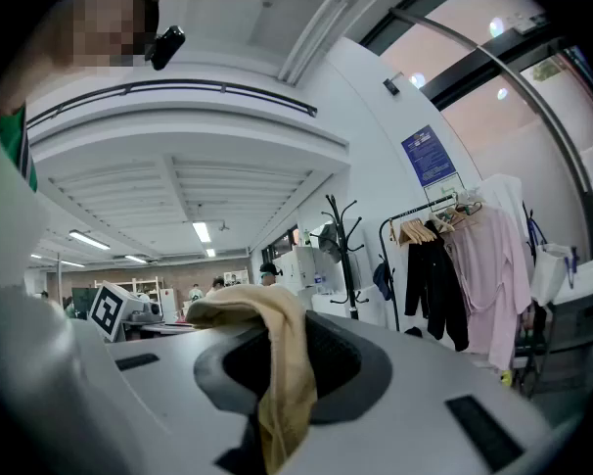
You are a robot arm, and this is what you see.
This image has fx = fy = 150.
The surface at [406, 181] is how far from the camera? -> 105 cm
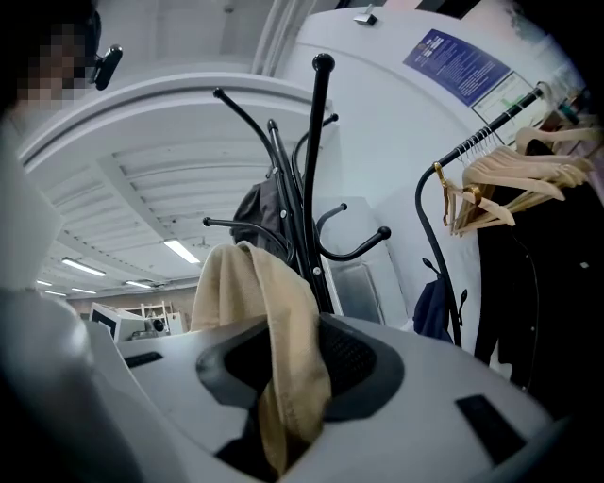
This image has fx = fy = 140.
The surface at [199, 203] is how far from the camera? -> 162 cm
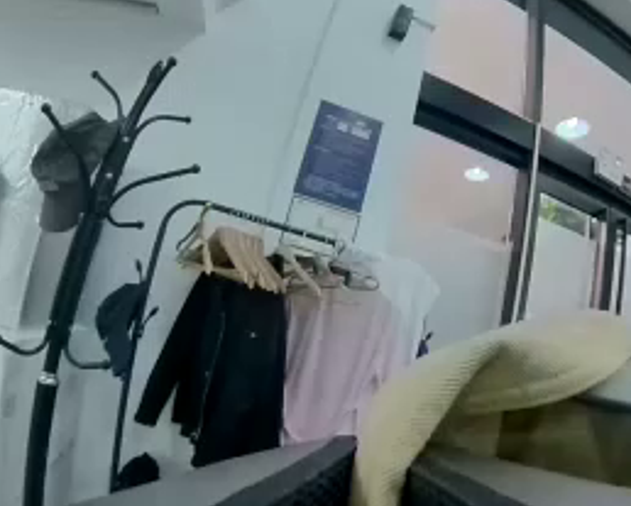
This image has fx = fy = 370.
The surface at [77, 477] is how far from the camera? -> 120 cm
